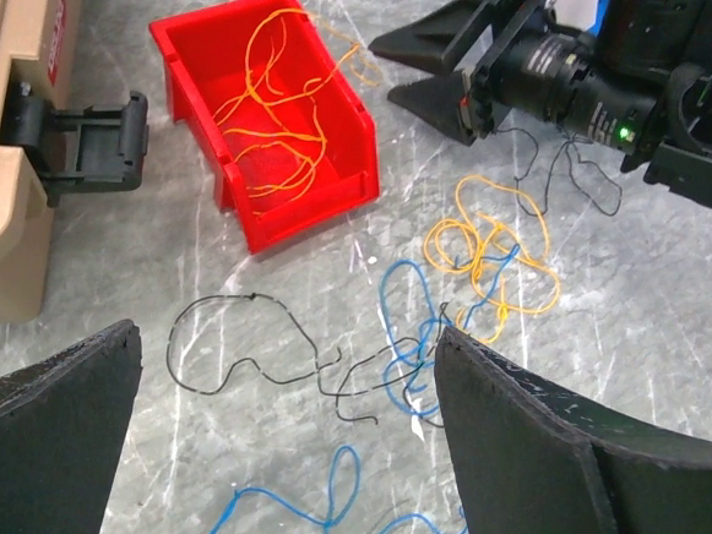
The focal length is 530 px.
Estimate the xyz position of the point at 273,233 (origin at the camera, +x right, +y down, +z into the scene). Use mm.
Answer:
(-63, -26, 401)

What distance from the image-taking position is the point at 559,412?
0.088 meters

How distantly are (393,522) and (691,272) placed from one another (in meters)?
0.391

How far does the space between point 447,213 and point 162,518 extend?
341 mm

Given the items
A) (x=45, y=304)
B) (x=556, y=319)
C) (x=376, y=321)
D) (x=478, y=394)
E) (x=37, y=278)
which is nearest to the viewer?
(x=478, y=394)

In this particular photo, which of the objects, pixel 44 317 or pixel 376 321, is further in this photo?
pixel 376 321

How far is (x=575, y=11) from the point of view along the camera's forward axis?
0.416 metres

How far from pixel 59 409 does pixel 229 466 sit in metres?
0.306

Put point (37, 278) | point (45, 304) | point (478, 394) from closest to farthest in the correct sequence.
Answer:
point (478, 394) → point (37, 278) → point (45, 304)

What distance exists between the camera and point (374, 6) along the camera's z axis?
1.787 feet

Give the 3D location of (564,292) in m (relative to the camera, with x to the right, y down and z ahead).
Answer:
(0.190, 0.023, 0.502)

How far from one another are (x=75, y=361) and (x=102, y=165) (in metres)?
0.210

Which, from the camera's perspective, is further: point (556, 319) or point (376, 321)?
point (556, 319)

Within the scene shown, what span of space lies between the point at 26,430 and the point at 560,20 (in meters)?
0.443

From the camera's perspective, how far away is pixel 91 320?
376mm

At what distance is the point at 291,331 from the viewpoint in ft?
1.369

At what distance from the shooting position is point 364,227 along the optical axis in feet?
1.524

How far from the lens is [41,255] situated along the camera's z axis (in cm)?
35.2

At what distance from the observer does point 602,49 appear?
33.8 centimetres

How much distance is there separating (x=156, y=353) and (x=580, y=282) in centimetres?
38.2

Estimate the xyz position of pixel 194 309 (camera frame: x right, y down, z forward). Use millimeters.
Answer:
(-126, 33, 401)

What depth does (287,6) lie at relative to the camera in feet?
1.384

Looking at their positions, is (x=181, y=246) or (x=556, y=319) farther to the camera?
(x=556, y=319)
